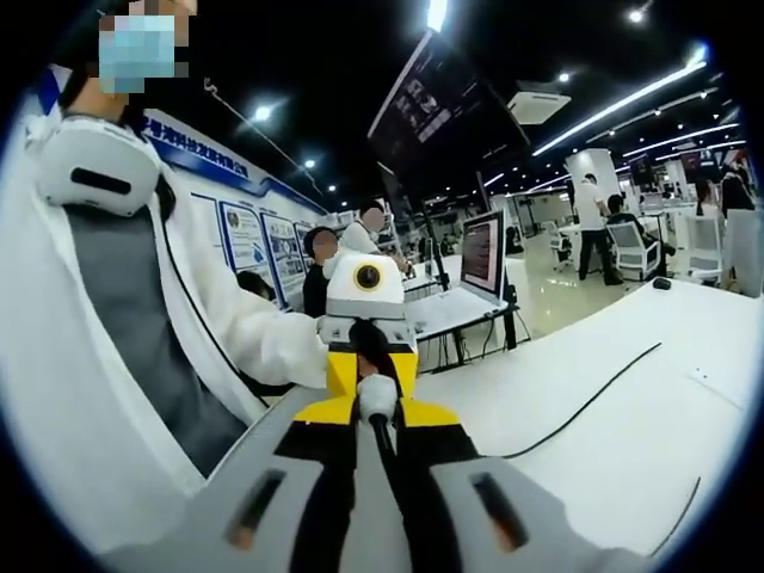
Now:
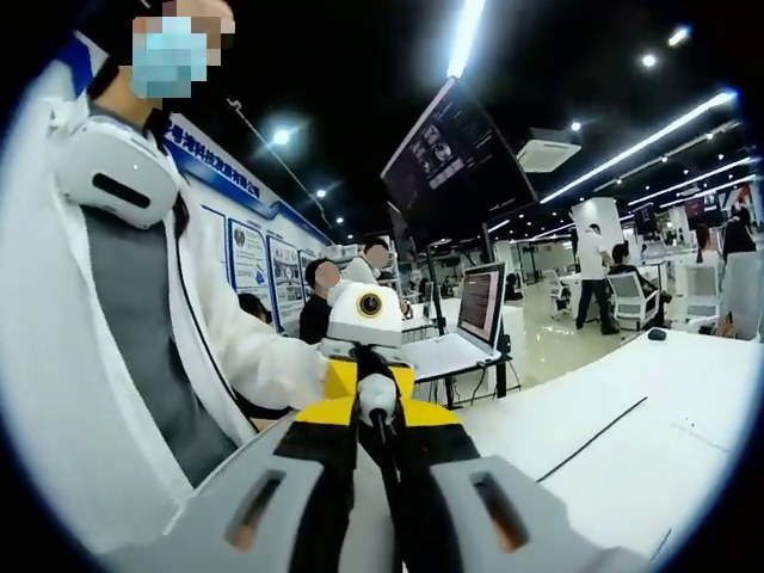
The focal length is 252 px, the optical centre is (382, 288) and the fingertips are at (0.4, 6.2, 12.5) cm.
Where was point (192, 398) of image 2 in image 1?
[195, 381]
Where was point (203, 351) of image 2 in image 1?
[203, 332]
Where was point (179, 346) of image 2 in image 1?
[177, 330]
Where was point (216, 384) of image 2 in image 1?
[220, 364]
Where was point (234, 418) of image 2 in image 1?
[241, 396]
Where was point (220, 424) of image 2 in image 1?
[226, 404]
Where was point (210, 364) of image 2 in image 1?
[212, 345]
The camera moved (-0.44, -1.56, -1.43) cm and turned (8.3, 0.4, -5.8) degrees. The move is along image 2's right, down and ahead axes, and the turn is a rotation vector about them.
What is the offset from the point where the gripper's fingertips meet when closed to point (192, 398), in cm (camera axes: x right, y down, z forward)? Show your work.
Same point in image 1: (195, 381)
Lens distortion: too large to triangulate
Depth ≈ 20.9 cm
Right of the camera ≈ -22.0 cm
Down from the camera ≈ 12.8 cm
From the fingertips = (right, down, depth) - fingertips = (-22.0, 12.8, 20.9) - (0.4, 6.2, 12.5) = (-22.4, 6.6, 8.4) cm
Would closing now pinch that exact spot? no
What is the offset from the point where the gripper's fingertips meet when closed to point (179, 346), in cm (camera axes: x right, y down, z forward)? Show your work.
Same point in image 1: (177, 330)
Lens distortion: too large to triangulate
Depth ≈ 21.2 cm
Right of the camera ≈ -23.1 cm
Down from the camera ≈ 6.7 cm
From the fingertips = (right, down, depth) - fingertips = (-23.1, 6.7, 21.2) - (0.4, 6.2, 12.5) = (-23.5, 0.5, 8.7) cm
Would closing now pinch that exact spot? no
